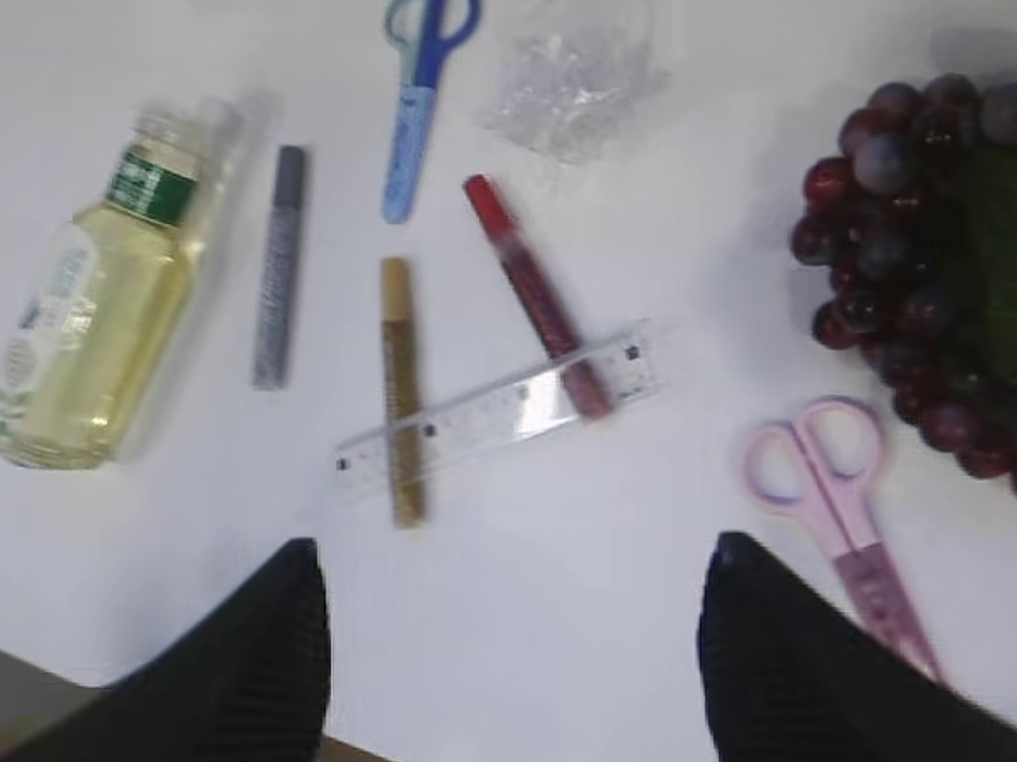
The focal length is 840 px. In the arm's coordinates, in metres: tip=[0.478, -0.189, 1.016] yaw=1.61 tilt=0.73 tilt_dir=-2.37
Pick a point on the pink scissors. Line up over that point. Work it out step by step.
Pink scissors: pixel (845, 507)
Where the gripper would land: (802, 496)
Offset right in the picture ≈ 0.015 m
Offset up in the picture ≈ -0.004 m
Picture right, in the arm's axes = (cos(yaw), sin(yaw)) = (cos(1.61), sin(1.61)) = (-0.039, 0.999)
Picture up, in the arm's axes = (-sin(yaw), cos(yaw)) = (-0.999, -0.039)
Move = offset right × picture right + offset up × picture up = 0.015 × (-0.039, 0.999) + (-0.004) × (-0.999, -0.039) = (0.003, 0.015) m
Goal = tip + move = (0.478, -0.189) + (0.003, 0.015) = (0.481, -0.174) m
Distance to move = √(0.003² + 0.015²) = 0.015 m
Lined up before the move (within 0.02 m)? 0.015 < 0.02, so yes
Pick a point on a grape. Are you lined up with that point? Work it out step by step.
Grape: pixel (936, 285)
Where the gripper would land: (802, 496)
Offset right in the picture ≈ 0.048 m
Offset up in the picture ≈ 0.070 m
Picture right, in the arm's axes = (cos(yaw), sin(yaw)) = (cos(1.61), sin(1.61)) = (-0.039, 0.999)
Picture up, in the arm's axes = (-sin(yaw), cos(yaw)) = (-0.999, -0.039)
Move = offset right × picture right + offset up × picture up = 0.048 × (-0.039, 0.999) + 0.070 × (-0.999, -0.039) = (-0.072, 0.045) m
Goal = tip + move = (0.478, -0.189) + (-0.072, 0.045) = (0.406, -0.144) m
Distance to move = √((-0.072)² + 0.045²) = 0.085 m
Lined up (within 0.02 m)? 0.085 ≥ 0.02, so no
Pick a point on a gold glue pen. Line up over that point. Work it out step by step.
Gold glue pen: pixel (404, 388)
Where the gripper would land: (802, 496)
Offset right in the picture ≈ -0.177 m
Offset up in the picture ≈ 0.047 m
Picture right, in the arm's axes = (cos(yaw), sin(yaw)) = (cos(1.61), sin(1.61)) = (-0.039, 0.999)
Picture up, in the arm's axes = (-sin(yaw), cos(yaw)) = (-0.999, -0.039)
Move = offset right × picture right + offset up × picture up = -0.177 × (-0.039, 0.999) + 0.047 × (-0.999, -0.039) = (-0.040, -0.179) m
Goal = tip + move = (0.478, -0.189) + (-0.040, -0.179) = (0.438, -0.368) m
Distance to move = √((-0.040)² + (-0.179)²) = 0.183 m
Lined up before the move (within 0.02 m)? 0.183 ≥ 0.02, so no
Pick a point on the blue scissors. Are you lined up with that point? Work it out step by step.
Blue scissors: pixel (416, 88)
Where the gripper would land: (802, 496)
Offset right in the picture ≈ -0.178 m
Offset up in the picture ≈ 0.196 m
Picture right, in the arm's axes = (cos(yaw), sin(yaw)) = (cos(1.61), sin(1.61)) = (-0.039, 0.999)
Picture up, in the arm's axes = (-sin(yaw), cos(yaw)) = (-0.999, -0.039)
Move = offset right × picture right + offset up × picture up = -0.178 × (-0.039, 0.999) + 0.196 × (-0.999, -0.039) = (-0.189, -0.185) m
Goal = tip + move = (0.478, -0.189) + (-0.189, -0.185) = (0.289, -0.374) m
Distance to move = √((-0.189)² + (-0.185)²) = 0.264 m
Lined up (within 0.02 m)? 0.264 ≥ 0.02, so no
